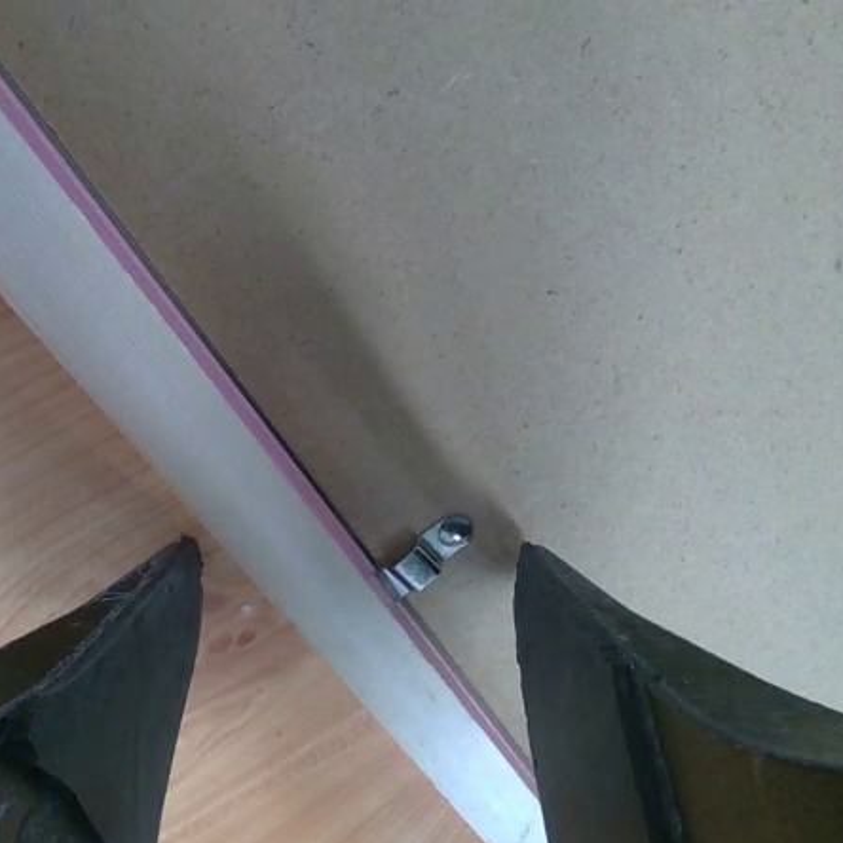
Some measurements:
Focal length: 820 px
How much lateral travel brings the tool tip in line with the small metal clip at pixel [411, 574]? Right: 1.0 cm.
